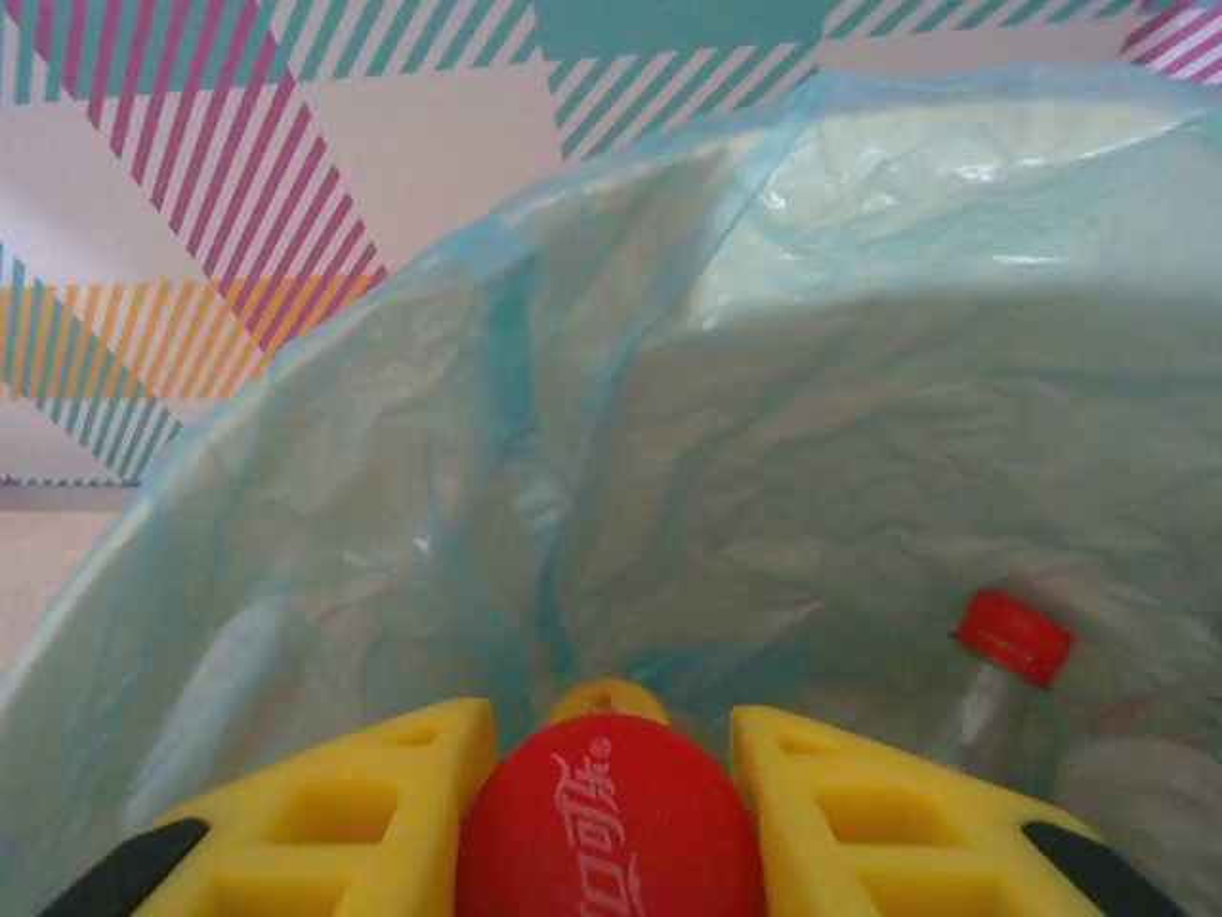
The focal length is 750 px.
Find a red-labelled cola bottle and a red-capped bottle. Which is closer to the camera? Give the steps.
Red-labelled cola bottle: at (608, 826), depth ~ 7.0 cm
Red-capped bottle: at (1005, 663), depth ~ 22.3 cm
Depths: 7.0 < 22.3
Closer: red-labelled cola bottle
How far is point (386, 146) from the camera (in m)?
0.274
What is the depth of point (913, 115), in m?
0.126
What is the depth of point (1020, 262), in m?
0.131
